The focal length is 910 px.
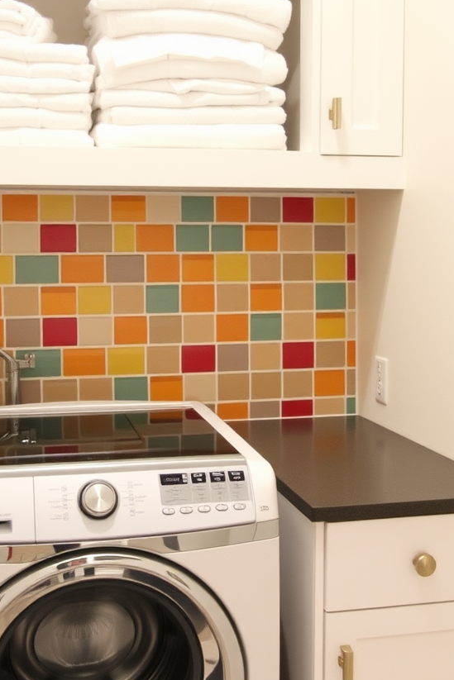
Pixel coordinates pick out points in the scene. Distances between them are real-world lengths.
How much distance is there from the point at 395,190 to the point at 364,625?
39.2 inches

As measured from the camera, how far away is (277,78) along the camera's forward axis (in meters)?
1.98

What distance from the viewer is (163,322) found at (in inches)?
92.1

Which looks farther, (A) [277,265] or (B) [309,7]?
(A) [277,265]

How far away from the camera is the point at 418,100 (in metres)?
2.00

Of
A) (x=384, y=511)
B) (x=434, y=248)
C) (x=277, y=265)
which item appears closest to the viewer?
(x=384, y=511)

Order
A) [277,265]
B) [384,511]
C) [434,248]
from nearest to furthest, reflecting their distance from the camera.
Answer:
[384,511] → [434,248] → [277,265]

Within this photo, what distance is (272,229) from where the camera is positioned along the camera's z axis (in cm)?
238

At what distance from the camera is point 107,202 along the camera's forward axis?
7.48ft

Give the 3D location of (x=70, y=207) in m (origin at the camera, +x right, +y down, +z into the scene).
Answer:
(-0.39, -0.33, 2.26)

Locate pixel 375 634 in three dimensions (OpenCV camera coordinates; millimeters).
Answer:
(272, 540, 1720)

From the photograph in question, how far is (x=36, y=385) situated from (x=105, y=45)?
86 centimetres

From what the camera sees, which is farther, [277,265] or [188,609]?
[277,265]

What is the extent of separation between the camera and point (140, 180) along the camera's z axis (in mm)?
1900

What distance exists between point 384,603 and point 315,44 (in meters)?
1.18

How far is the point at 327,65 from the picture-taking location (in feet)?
6.59

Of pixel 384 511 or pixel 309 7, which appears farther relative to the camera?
pixel 309 7

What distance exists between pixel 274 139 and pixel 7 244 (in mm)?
727

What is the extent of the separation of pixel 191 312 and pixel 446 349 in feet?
2.29

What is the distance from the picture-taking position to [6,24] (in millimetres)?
1837

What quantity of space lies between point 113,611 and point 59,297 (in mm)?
833

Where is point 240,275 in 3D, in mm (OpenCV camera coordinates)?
(34, -169, 2380)

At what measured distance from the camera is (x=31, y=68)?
185cm
